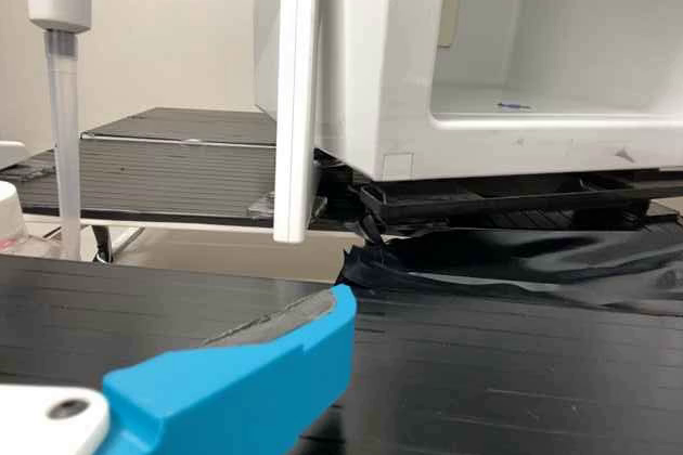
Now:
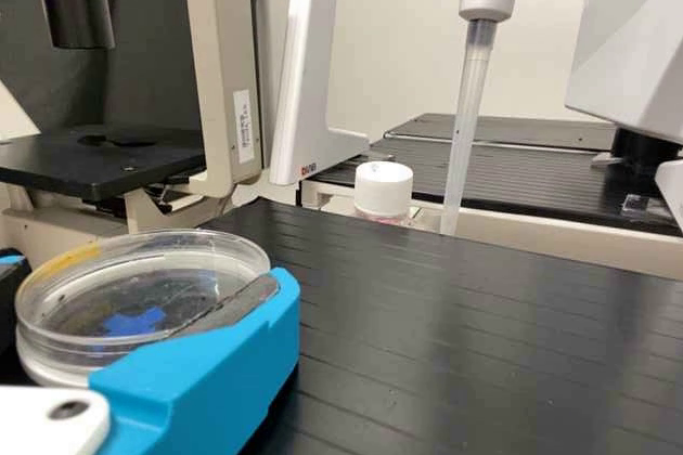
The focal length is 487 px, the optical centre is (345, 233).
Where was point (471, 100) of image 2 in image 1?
[62, 112]
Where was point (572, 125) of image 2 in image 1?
hidden
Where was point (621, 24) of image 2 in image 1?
[269, 30]
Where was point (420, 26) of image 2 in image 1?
[150, 15]
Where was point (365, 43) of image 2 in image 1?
[93, 31]
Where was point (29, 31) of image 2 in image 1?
out of view
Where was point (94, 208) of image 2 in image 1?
out of view
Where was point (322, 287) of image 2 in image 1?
out of view
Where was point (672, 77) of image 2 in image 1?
hidden
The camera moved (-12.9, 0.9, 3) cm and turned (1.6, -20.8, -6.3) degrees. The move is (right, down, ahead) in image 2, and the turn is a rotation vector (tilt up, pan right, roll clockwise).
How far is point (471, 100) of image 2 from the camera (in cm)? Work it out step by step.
Match in image 1: (62, 112)
Lens distortion: small
Without the rotation = (62, 112) rotated by (-1.6, 20.8, 6.3) degrees = (277, 123)
Shift in x = 277 - 471 = -194 px
Pixels from centre = 277 - 345 = -68 px
Depth = (focal length * move right - pixels from centre * move ahead) / shift = (487 * (-12.9) - (-68) * 3) / (-194) = (-6282.3 - (-204)) / (-194) = -6078.3 / (-194) = 31.3 cm
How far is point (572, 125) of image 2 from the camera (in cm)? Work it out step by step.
Match in image 1: hidden, so can't triangulate
Depth: about 75.0 cm
